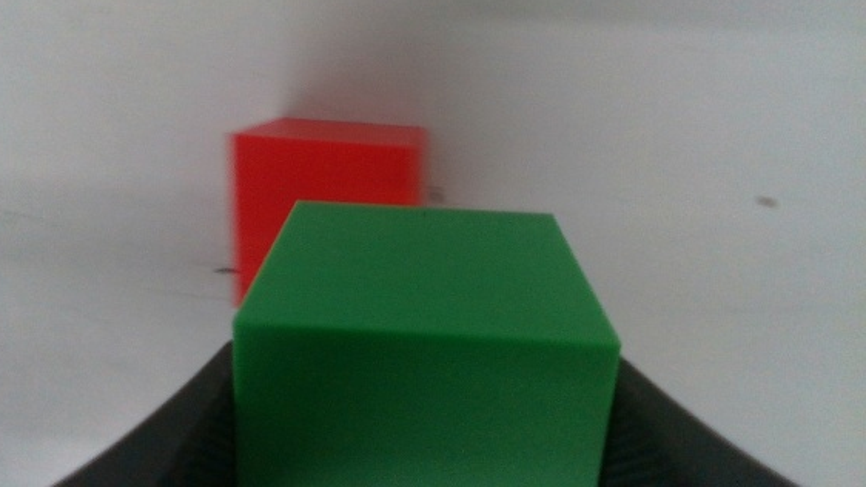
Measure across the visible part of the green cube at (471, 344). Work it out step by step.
Physical span ~ 5.4 cm
Endpoints: (234, 344), (618, 344)
Apparent span = 618 - 234 = 384 px
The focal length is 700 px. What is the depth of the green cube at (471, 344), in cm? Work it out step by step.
Depth = focal length * physical span / apparent span = 700 * 5.4 / 384 = 9.8 cm
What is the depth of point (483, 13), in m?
0.217
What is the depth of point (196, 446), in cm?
8.3
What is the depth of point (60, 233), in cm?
25.6
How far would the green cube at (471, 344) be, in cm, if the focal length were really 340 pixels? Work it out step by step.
Depth = focal length * physical span / apparent span = 340 * 5.4 / 384 = 4.8 cm
